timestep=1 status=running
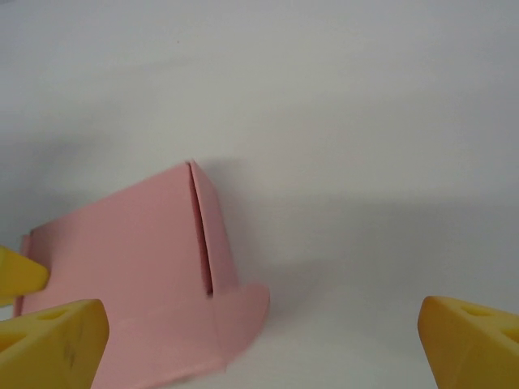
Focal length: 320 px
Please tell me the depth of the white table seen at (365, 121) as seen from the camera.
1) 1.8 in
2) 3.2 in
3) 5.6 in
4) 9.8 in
4
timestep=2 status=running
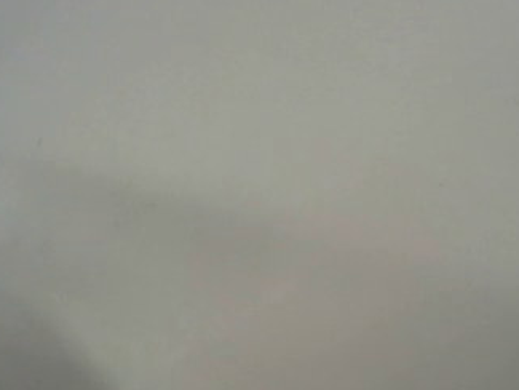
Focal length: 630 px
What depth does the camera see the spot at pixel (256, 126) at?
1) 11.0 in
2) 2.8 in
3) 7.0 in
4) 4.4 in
1
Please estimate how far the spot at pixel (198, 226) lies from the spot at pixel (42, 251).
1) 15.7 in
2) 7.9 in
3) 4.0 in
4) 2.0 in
3
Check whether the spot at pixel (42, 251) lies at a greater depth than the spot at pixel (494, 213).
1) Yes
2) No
1
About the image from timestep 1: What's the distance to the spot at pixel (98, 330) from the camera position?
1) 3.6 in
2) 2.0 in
1
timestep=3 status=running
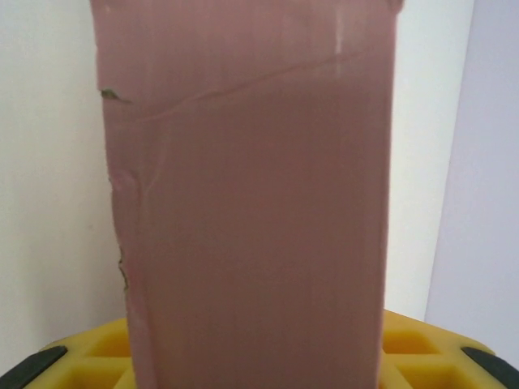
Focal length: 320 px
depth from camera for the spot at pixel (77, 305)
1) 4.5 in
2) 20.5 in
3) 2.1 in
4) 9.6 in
1
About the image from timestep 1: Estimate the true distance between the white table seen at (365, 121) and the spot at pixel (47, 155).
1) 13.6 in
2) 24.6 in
1
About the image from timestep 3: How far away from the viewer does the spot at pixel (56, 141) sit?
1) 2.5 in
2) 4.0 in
2
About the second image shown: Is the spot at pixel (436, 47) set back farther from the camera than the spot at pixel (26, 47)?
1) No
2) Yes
1
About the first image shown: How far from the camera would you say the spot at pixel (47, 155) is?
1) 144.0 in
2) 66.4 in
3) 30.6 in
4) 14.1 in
4
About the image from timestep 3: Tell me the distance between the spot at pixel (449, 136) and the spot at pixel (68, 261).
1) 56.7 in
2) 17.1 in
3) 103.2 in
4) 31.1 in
2
